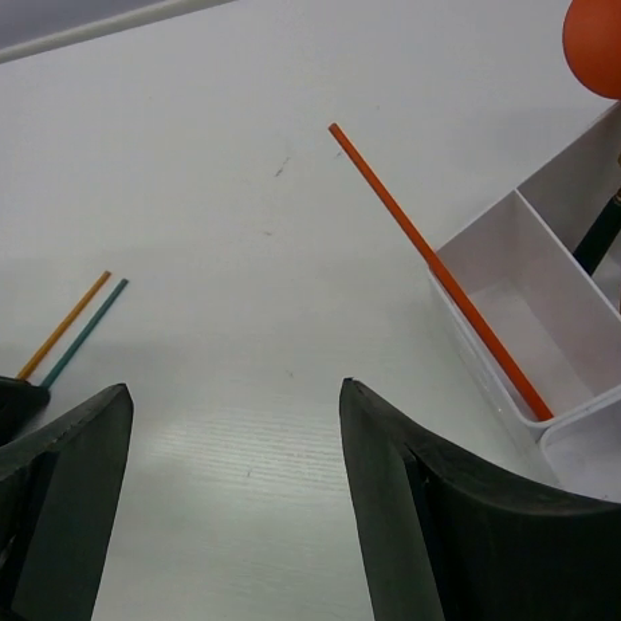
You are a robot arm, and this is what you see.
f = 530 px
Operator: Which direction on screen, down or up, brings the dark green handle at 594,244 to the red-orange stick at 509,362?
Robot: Down
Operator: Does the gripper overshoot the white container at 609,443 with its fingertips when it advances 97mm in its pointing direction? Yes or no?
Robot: Yes
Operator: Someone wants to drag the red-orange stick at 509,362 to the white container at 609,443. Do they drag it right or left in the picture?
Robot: Right
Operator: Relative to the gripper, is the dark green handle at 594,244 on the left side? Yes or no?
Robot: No
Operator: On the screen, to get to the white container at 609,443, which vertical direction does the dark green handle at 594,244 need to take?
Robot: Down
